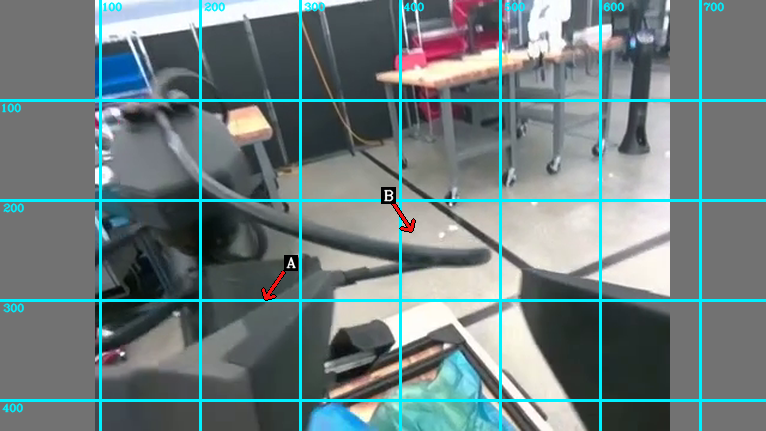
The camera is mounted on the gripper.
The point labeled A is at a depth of 0.19 m.
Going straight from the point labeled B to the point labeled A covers 2.76 m.
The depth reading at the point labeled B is 2.93 m.
